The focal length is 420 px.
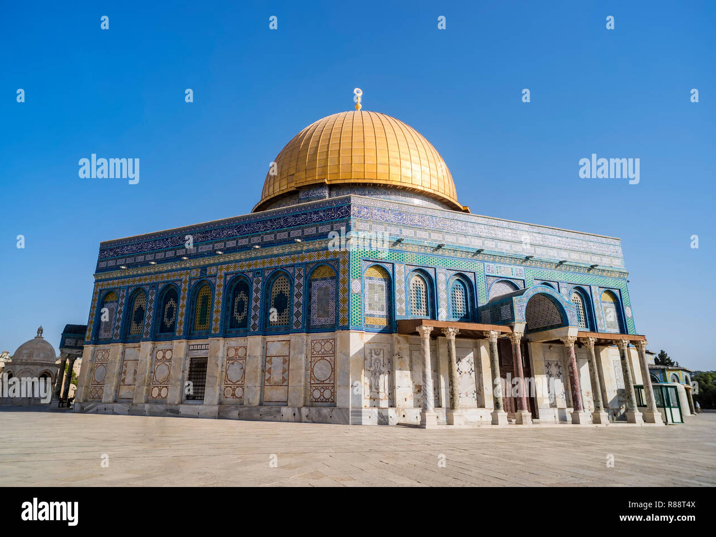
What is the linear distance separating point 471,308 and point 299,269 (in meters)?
7.54

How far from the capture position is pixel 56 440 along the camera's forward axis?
26.3 feet

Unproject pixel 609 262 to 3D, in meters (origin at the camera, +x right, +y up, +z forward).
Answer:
(12.68, 0.33, 21.38)

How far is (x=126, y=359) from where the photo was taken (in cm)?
2037

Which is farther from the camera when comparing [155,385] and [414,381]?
[155,385]

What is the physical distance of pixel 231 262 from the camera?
1913 centimetres

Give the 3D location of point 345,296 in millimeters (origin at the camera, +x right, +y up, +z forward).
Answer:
(-475, -1089, 16329)

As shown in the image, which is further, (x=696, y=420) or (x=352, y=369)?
(x=696, y=420)

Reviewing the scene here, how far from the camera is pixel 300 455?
20.4 ft

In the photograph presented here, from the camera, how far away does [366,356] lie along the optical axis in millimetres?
15837

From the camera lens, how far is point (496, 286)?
18902 mm

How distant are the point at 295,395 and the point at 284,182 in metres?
10.7

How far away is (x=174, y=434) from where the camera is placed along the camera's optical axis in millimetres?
9512

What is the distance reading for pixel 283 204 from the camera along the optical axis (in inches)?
851

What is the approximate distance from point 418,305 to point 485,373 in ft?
12.7

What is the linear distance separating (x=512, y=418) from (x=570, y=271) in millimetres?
7847

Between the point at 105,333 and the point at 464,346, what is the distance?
1759 cm

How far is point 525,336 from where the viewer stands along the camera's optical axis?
1885 centimetres

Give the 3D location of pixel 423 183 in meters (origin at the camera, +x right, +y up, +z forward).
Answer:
(3.25, 4.25, 21.12)

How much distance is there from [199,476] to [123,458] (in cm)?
202
